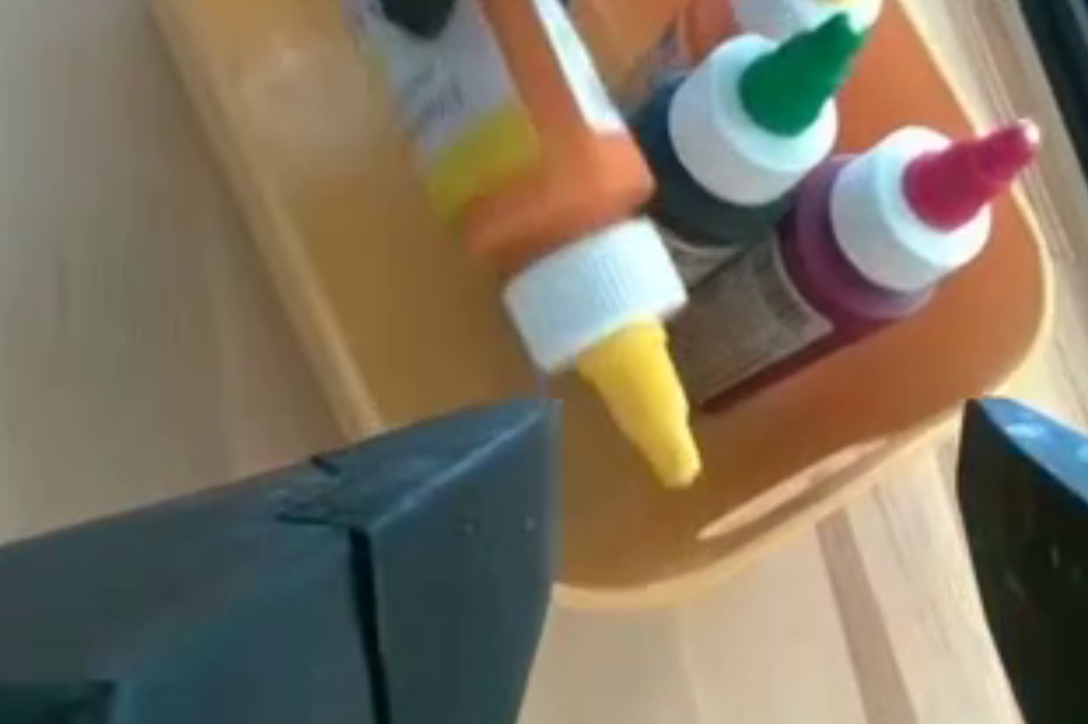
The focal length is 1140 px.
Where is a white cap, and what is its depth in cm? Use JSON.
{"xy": [900, 250], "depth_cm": 20.4}
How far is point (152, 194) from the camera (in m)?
0.245
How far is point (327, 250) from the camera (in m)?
0.254
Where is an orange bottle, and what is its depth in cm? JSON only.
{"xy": [526, 155], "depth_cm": 17.5}
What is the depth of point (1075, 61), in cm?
38.6
